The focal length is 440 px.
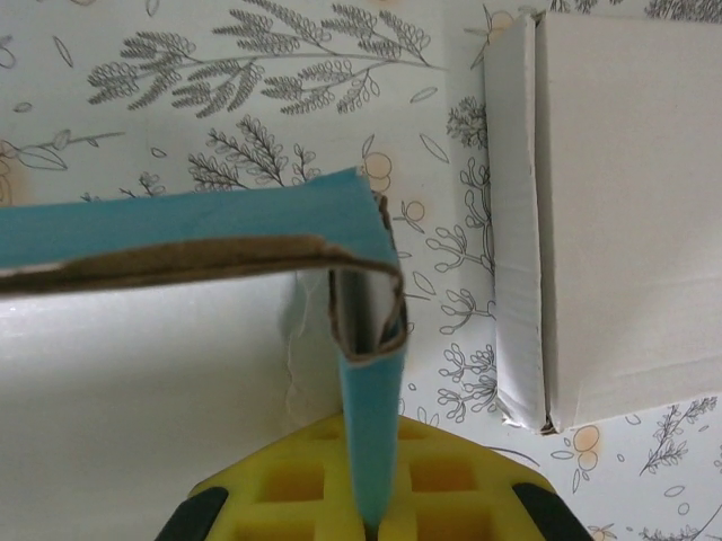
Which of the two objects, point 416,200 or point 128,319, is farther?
point 416,200

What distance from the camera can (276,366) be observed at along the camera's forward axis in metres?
0.140

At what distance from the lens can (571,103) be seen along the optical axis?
0.431 ft

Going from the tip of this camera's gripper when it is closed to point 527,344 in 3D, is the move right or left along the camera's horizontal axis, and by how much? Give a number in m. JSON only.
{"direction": "right", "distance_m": 0.051}

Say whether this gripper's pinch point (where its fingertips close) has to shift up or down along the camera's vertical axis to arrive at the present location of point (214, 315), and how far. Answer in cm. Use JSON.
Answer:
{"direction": "up", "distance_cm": 2.2}

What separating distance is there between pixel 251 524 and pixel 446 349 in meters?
0.114

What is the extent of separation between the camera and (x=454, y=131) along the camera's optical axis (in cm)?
15.6

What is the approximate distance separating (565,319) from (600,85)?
0.239 feet

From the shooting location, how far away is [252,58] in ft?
0.448

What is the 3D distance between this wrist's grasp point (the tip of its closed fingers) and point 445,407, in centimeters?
7.8

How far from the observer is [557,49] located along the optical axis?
12.9 centimetres

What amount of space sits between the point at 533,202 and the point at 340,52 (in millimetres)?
79

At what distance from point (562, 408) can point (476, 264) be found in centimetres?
5.6

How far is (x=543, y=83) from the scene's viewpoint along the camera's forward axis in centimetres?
13.0

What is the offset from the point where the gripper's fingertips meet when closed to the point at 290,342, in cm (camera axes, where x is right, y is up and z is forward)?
(-2.5, 1.3, 4.6)

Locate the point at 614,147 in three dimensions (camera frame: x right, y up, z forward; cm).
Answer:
(7.8, 3.9, 13.7)

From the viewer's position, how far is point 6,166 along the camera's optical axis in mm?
122

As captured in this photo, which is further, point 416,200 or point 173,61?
point 416,200

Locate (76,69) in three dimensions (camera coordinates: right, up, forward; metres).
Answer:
(-0.082, 0.057, 0.124)

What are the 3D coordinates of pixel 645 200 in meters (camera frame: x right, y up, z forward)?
(0.091, 0.023, 0.142)

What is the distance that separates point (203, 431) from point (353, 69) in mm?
127

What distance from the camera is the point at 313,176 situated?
14.4cm

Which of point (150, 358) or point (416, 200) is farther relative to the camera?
point (416, 200)

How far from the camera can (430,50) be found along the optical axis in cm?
15.1

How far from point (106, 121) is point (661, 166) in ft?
0.568
